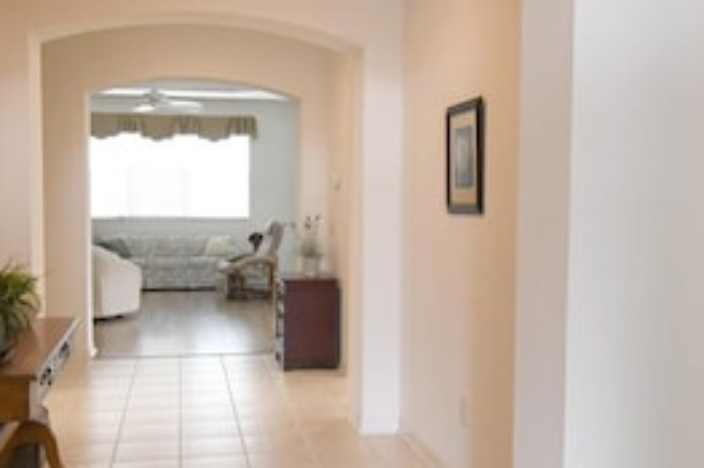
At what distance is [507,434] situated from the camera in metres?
3.15

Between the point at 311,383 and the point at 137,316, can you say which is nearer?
the point at 311,383

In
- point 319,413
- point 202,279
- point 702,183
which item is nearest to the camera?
point 702,183

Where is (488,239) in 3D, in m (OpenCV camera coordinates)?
(0.58, 0.03, 3.35)

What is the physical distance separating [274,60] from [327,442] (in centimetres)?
340

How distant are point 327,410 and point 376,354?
2.25 feet

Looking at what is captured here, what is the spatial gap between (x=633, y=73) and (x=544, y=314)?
713 mm

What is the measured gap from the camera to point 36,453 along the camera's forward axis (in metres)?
3.84

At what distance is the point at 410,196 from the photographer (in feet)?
14.5

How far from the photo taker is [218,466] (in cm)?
399

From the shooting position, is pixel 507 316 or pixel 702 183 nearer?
pixel 702 183

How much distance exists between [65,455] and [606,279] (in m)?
3.16

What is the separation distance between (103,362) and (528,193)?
4.83 metres

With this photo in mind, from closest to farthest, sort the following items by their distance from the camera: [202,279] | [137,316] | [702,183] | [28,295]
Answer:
1. [702,183]
2. [28,295]
3. [137,316]
4. [202,279]

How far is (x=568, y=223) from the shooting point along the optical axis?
2.15 metres

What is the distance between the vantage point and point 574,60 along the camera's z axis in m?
2.13

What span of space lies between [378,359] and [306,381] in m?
1.35

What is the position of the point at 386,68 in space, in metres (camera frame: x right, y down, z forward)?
(0.20, -0.93, 4.47)

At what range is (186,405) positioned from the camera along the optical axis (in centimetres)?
512

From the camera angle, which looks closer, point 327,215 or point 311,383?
point 311,383

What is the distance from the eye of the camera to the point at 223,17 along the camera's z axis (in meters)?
4.38

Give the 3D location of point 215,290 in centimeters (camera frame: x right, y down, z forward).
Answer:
(-192, 80, 1108)

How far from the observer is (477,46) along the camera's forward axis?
136 inches
